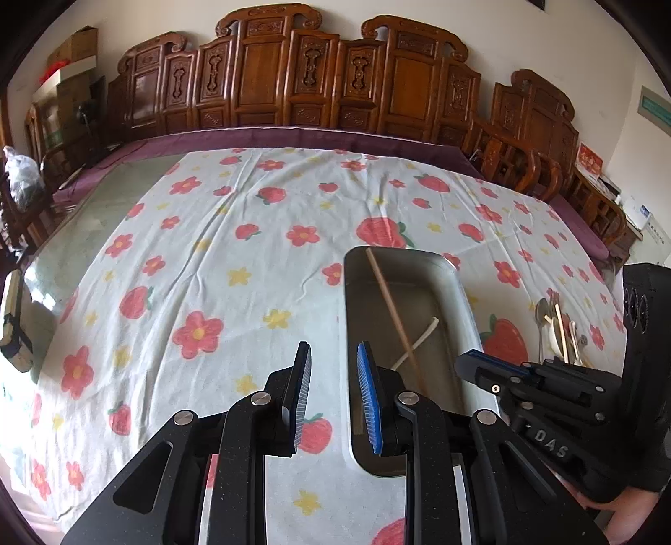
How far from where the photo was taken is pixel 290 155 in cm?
51.0

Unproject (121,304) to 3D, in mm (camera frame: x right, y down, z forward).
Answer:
(-264, 24, 237)

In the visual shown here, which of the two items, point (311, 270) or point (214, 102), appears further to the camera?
point (214, 102)

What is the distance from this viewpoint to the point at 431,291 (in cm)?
29.2

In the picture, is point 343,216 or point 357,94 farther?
point 357,94

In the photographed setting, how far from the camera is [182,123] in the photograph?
0.964 metres

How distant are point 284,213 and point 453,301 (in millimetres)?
264

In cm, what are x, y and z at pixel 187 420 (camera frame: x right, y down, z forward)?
(-4.7, 4.3, 6.5)

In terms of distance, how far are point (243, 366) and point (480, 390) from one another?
0.694ft

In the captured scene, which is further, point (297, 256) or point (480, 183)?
point (480, 183)

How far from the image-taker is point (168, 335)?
0.225 metres

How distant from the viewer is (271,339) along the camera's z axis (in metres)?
0.240

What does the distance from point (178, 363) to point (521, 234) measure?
608 mm

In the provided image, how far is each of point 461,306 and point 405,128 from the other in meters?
1.101

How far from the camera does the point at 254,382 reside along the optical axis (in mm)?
210

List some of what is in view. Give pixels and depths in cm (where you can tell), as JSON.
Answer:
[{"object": "bare glass strip", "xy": [84, 218]}, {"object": "wooden chopstick", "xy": [392, 312], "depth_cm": 26.3}, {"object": "metal tray", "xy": [461, 293], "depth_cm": 23.4}, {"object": "white plastic fork", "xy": [425, 335], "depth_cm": 25.5}]

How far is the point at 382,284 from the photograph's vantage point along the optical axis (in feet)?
0.911

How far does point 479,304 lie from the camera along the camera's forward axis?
293 mm
